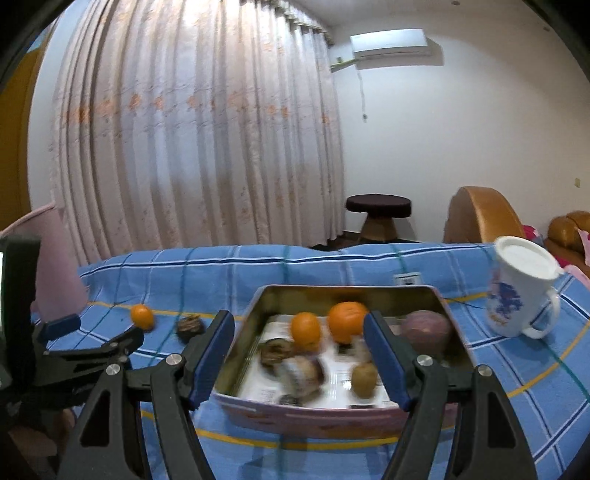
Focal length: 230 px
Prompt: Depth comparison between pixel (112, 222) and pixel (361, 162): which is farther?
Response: pixel (361, 162)

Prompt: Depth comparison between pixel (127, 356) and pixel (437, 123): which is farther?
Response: pixel (437, 123)

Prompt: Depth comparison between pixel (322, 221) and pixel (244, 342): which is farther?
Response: pixel (322, 221)

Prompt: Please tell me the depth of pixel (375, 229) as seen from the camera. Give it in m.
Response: 1.89 metres

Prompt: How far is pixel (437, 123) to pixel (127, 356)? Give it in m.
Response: 2.51 metres

